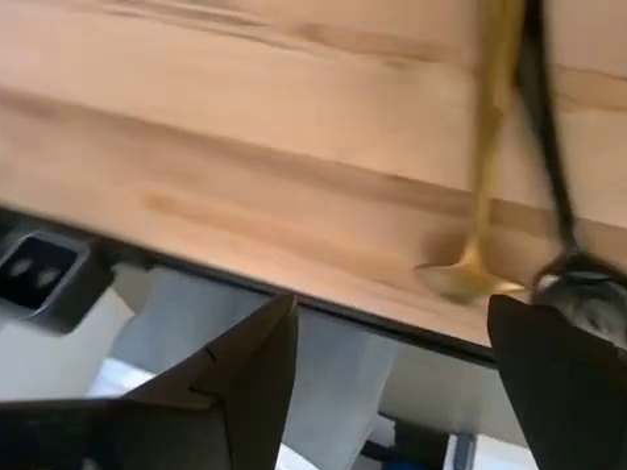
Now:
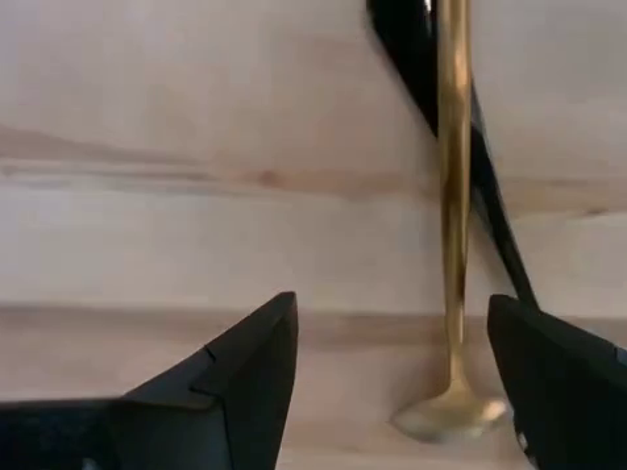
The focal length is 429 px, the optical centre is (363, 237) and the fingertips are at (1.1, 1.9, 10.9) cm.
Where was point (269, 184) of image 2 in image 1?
[313, 38]
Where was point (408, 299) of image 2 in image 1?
[441, 171]
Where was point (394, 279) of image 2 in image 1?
[427, 150]
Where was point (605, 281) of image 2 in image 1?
out of view
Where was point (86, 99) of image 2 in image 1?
out of view
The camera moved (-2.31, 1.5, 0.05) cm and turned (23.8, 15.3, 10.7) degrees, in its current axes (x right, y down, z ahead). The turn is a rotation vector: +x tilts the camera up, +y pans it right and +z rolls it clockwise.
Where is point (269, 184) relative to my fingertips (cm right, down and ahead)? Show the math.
Same point in image 1: (313, 38)
Lens distortion: small
Without the rotation = (313, 38) rotated by (-23.8, -15.3, -10.7) degrees = (180, 245)
Disparity in x = 180 - 269 = -89 px
Pixels from centre = 180 - 363 = -183 px
Depth = (focal length * move right - pixels from centre * move ahead) / disparity = (429 * (-2.31) - (-183) * 0.05) / (-89) = (-990.99 - (-9.15)) / (-89) = -981.84 / (-89) = 11.0 cm
Right of the camera = (x - centre x) * depth / focal length = (269 - 363) * 11.0 / 429 = -2.4 cm
Down from the camera = (y - centre y) * depth / focal length = (184 - 237) * 11.0 / 429 = -1.4 cm
From the fingertips = (right, down, depth) - fingertips = (-2.4, -1.4, 11.0) - (1.1, 1.9, 10.9) = (-3.5, -3.3, 0.1) cm
Is that point where the fingertips would close? no
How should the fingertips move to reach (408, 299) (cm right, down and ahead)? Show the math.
Same point in image 1: (441, 171)
Lens distortion: small
Without the rotation = (441, 171) rotated by (-23.8, -15.3, -10.7) degrees = (328, 349)
Disparity in x = 328 - 408 = -80 px
Pixels from centre = 328 - 363 = -35 px
Depth = (focal length * move right - pixels from centre * move ahead) / disparity = (429 * (-2.31) - (-35) * 0.05) / (-80) = (-990.99 - (-1.75)) / (-80) = -989.24 / (-80) = 12.4 cm
Right of the camera = (x - centre x) * depth / focal length = (408 - 363) * 12.4 / 429 = 1.3 cm
Down from the camera = (y - centre y) * depth / focal length = (299 - 237) * 12.4 / 429 = 1.8 cm
From the fingertips = (right, down, depth) - fingertips = (1.3, 1.8, 12.4) - (1.1, 1.9, 10.9) = (0.2, -0.1, 1.5) cm
Is that point where the fingertips would close? maybe
